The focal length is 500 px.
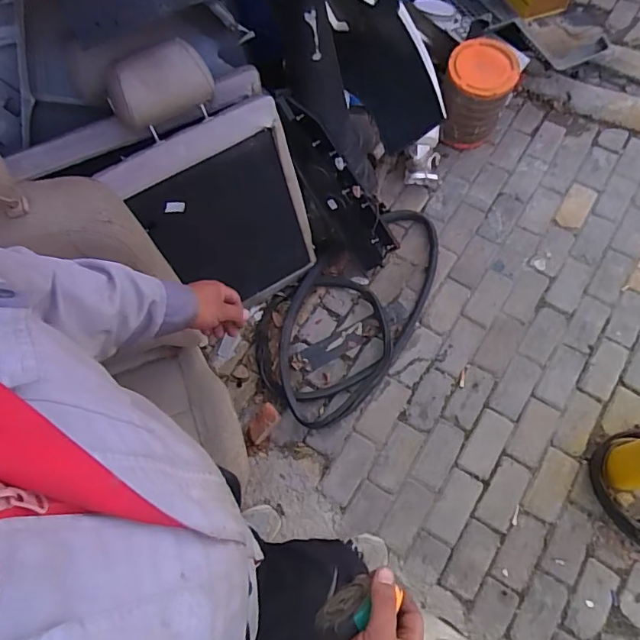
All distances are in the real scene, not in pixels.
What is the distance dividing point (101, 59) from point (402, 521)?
1.404 meters

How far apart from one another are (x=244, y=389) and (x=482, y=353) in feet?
2.466

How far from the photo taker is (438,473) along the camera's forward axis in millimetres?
1443

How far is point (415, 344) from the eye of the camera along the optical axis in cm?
158.0

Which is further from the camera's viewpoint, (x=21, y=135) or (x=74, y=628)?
(x=21, y=135)

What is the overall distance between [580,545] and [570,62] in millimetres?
1634

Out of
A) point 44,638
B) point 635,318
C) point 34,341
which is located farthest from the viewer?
point 635,318

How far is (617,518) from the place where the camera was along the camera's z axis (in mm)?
1357

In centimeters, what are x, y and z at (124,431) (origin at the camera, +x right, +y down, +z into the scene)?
(-13.2, 7.5, 33.7)

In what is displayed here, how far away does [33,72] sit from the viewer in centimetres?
124.0

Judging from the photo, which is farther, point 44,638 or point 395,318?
point 395,318

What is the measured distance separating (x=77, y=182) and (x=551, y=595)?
149.0 cm

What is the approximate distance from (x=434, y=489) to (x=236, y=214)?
3.137 feet

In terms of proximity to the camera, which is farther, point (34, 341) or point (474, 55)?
point (474, 55)

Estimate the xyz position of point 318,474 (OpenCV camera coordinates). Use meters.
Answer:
(-0.006, 0.450, 1.454)

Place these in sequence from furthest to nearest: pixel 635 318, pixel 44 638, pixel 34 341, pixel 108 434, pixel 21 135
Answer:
pixel 635 318 > pixel 21 135 > pixel 108 434 > pixel 34 341 > pixel 44 638

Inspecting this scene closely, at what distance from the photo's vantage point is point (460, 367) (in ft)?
5.107

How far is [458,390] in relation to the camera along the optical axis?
5.010 ft

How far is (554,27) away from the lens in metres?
2.034

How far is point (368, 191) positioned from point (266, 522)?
3.520 feet

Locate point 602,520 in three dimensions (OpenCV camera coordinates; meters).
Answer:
(0.773, 0.549, 1.370)

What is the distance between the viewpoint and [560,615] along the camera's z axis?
1301 millimetres

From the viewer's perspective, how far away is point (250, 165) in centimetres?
129.0
